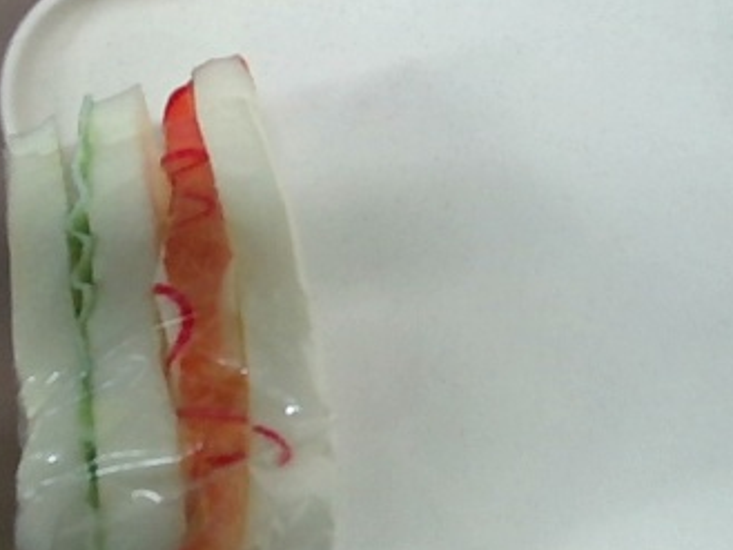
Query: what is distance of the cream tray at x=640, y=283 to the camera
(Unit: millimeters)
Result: 244 millimeters
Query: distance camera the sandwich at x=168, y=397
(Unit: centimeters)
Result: 12.1 centimeters
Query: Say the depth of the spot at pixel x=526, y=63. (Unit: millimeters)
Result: 228 millimeters
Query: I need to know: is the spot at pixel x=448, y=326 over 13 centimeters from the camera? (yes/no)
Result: Yes
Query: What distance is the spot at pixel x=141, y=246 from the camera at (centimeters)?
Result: 13.0 centimeters
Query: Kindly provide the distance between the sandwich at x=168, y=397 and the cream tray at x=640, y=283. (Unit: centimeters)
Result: 16.1 centimeters
